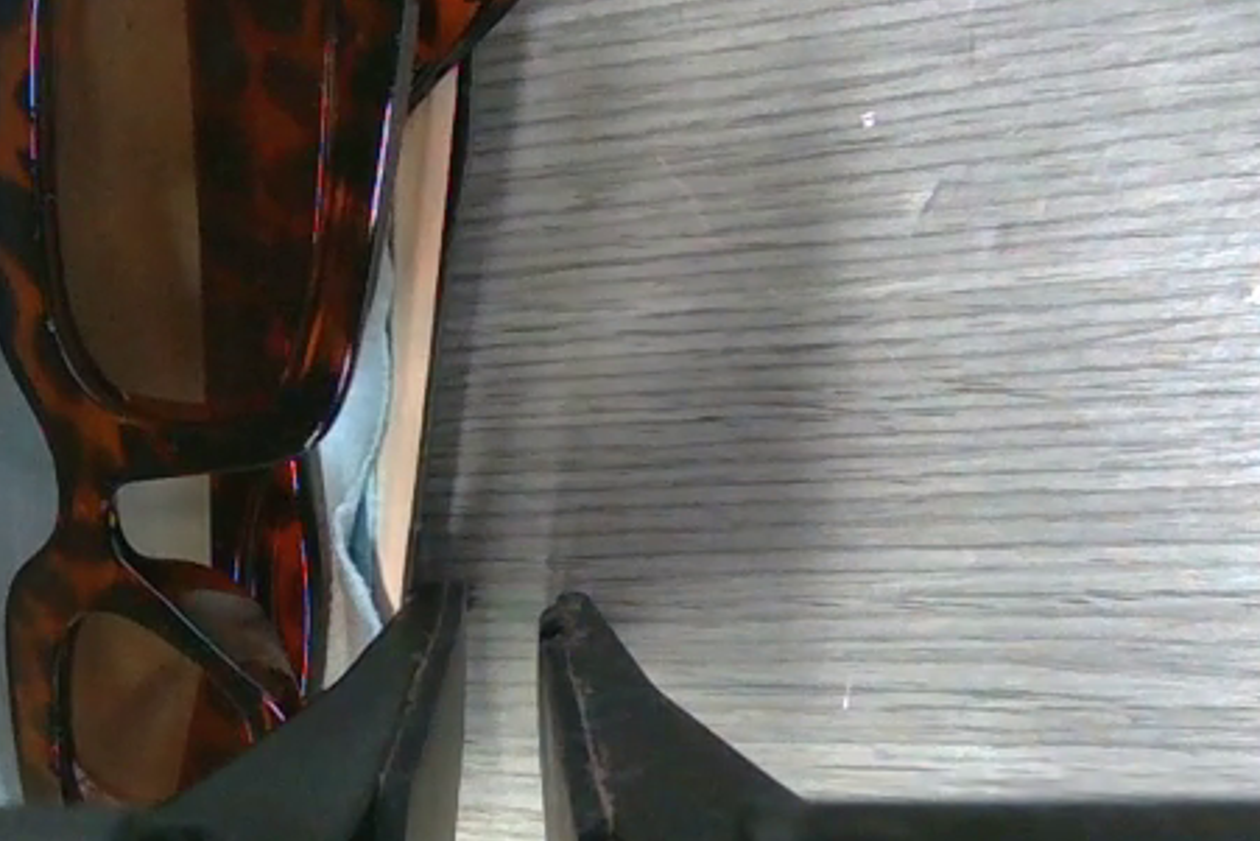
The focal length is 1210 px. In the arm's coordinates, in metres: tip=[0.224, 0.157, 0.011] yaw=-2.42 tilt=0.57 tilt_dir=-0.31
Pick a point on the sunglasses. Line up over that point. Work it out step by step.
Sunglasses: pixel (188, 121)
Going straight down, the gripper lands at: (499, 606)
Gap right in the image: about -0.029 m
Gap up in the image: about 0.060 m
Image right, in the arm's axes = (cos(yaw), sin(yaw)) = (cos(-2.42), sin(-2.42)) = (-0.751, -0.661)
Image up, in the arm's axes = (-sin(yaw), cos(yaw)) = (0.661, -0.751)
Move = gap right * image right + gap up * image up = -0.029 * (-0.751, -0.661) + 0.060 * (0.661, -0.751) = (0.061, -0.026) m
New position = tip + move = (0.224, 0.157) + (0.061, -0.026) = (0.285, 0.131) m
Length of the move = sqrt(0.061^2 + (-0.026)^2) = 0.066 m
Lined up to begin with (within 0.02 m)? 0.066 >= 0.02, so no
